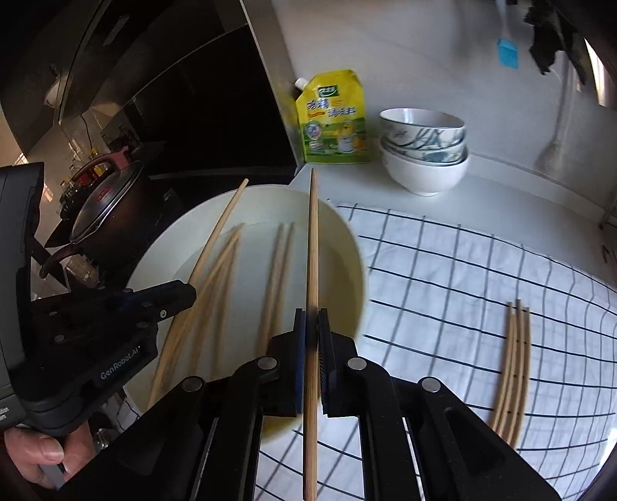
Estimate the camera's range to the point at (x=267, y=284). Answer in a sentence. The point at (x=267, y=284) lies at roughly 25.9 cm from the camera.
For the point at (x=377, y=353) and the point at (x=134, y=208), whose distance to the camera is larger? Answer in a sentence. Of the point at (x=377, y=353) and the point at (x=134, y=208), the more distant from the viewpoint is the point at (x=134, y=208).
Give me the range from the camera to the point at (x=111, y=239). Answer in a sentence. Looking through the camera, the point at (x=111, y=239) is about 26.6 cm away.
